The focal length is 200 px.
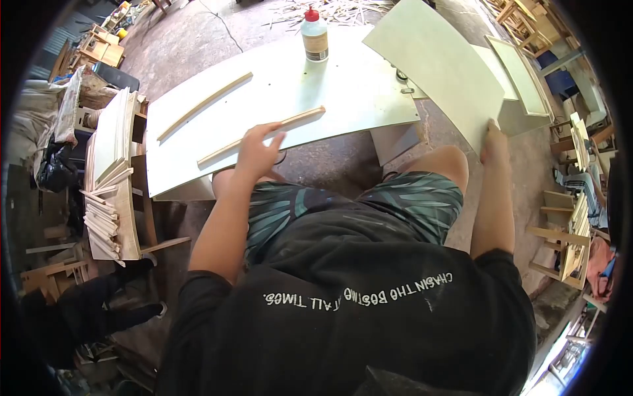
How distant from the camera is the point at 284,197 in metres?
0.501

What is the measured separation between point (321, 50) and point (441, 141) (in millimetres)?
875

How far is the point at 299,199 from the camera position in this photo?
48.8 centimetres

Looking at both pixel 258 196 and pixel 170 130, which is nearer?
pixel 258 196

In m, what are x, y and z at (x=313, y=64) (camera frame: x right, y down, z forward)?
(0.006, -0.415, 0.501)

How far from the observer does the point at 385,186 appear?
0.500 m

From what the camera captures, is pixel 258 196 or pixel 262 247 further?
pixel 258 196

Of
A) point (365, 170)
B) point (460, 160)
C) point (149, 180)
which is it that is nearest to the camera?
point (460, 160)

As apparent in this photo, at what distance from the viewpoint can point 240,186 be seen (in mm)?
398

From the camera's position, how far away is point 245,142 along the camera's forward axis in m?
0.397

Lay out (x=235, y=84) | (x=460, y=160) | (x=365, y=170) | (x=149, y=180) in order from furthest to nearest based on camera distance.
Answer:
(x=365, y=170)
(x=149, y=180)
(x=235, y=84)
(x=460, y=160)

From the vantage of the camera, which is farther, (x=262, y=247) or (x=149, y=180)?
(x=149, y=180)

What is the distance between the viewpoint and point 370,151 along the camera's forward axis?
1.000 metres

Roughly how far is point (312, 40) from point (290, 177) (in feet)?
2.340

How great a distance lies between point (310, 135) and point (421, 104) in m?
0.867

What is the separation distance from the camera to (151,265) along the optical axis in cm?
117.5

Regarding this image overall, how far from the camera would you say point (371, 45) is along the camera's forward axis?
0.306m

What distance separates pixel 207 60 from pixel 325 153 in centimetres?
114.7

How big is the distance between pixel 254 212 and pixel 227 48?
4.459ft

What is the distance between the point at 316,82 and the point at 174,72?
141.8 centimetres

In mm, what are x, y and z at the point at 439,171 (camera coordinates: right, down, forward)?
(333, -86, 449)

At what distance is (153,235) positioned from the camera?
2.759ft

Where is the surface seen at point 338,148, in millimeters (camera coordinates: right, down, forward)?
(137, -286, 1007)
